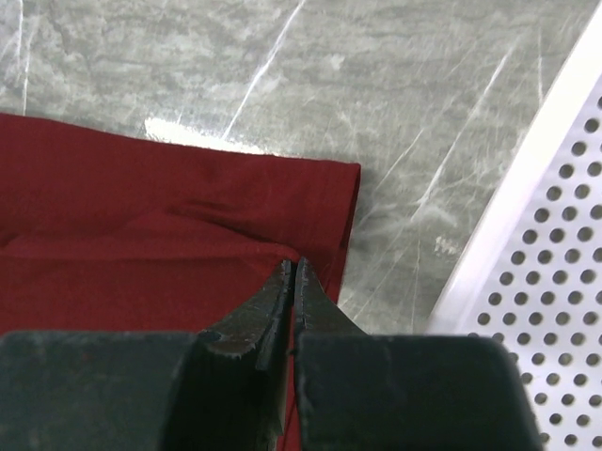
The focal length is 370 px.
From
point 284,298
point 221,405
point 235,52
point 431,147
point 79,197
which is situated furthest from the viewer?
point 79,197

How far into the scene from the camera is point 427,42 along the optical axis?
7.62 inches

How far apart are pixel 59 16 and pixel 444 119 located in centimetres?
25.4

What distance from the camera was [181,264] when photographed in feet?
0.77

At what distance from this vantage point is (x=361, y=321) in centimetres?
20.9

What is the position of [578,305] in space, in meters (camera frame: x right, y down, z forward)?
(0.133, 0.041, 0.181)

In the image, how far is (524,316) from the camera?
0.19 meters

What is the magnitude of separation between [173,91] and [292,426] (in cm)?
21.3

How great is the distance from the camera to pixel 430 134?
0.643ft

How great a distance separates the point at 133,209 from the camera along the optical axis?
0.23 m

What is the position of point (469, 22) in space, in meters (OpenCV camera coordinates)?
(0.083, -0.104, 0.189)

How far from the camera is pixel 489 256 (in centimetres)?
18.9

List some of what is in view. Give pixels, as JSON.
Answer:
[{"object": "white mesh basket", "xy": [555, 310]}]

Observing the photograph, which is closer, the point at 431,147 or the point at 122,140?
the point at 431,147

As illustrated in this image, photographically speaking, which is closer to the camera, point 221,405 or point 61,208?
point 221,405

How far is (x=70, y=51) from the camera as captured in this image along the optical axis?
0.24 m

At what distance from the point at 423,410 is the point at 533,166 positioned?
190mm

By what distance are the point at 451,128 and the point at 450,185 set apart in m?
0.03
